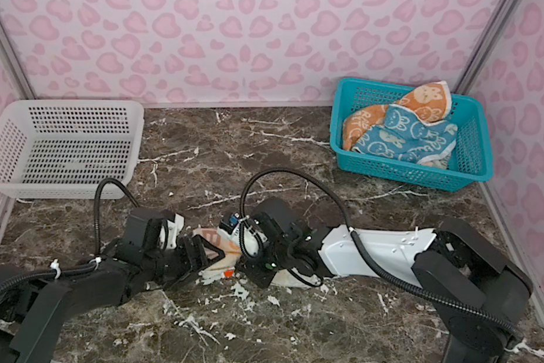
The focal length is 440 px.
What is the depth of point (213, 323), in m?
0.858
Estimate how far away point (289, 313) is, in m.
0.870
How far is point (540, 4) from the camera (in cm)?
94.6
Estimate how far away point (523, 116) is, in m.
1.008
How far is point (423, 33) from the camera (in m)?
1.099
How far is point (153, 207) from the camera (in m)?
1.021
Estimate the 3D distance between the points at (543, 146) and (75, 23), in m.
1.098
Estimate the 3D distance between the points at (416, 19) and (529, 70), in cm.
26.9
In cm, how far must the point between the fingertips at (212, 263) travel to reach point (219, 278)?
4.1
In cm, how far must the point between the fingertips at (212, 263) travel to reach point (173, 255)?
11.5
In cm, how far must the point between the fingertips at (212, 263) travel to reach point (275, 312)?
15.6
